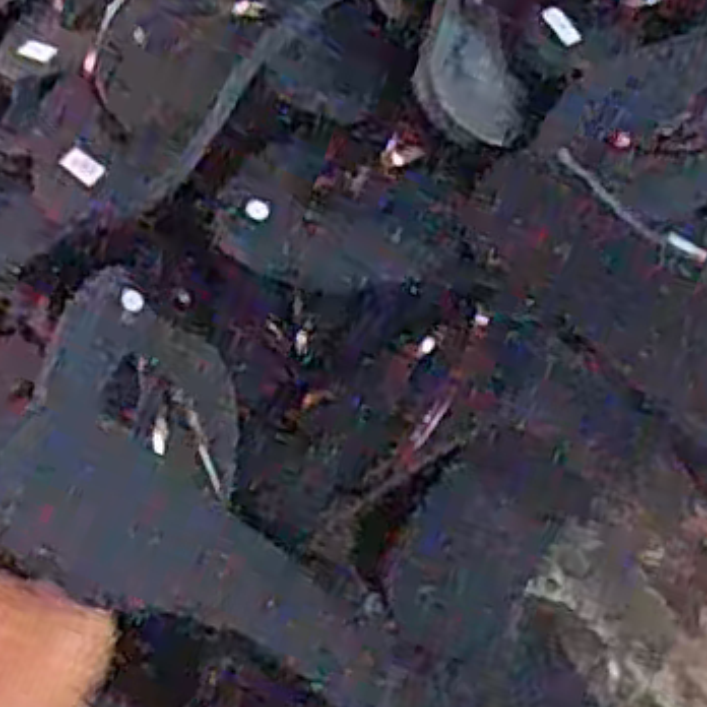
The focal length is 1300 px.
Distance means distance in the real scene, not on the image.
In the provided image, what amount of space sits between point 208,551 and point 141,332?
0.396 feet

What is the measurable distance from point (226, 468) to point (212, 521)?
0.029 meters

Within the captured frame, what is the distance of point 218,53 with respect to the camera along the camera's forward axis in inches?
28.02

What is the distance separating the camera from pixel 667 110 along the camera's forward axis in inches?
28.58

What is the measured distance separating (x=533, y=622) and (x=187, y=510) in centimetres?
19.5

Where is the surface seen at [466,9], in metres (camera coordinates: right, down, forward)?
(0.064, -0.195, 0.730)

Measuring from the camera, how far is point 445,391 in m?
0.713

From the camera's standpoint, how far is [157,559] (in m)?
0.680

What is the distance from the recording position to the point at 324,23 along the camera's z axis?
28.68 inches

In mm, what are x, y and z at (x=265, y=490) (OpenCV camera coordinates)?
(-47, 73, 699)

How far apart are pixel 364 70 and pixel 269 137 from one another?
0.066m

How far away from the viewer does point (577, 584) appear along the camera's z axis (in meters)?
0.706

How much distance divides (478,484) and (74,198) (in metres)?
0.268

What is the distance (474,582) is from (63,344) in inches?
9.91

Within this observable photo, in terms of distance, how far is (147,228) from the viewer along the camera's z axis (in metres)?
0.698

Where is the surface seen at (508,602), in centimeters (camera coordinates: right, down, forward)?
(8.4, 13.5, 70.1)

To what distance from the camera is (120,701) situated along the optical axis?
26.10 inches

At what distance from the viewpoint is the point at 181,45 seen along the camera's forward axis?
71.0 cm
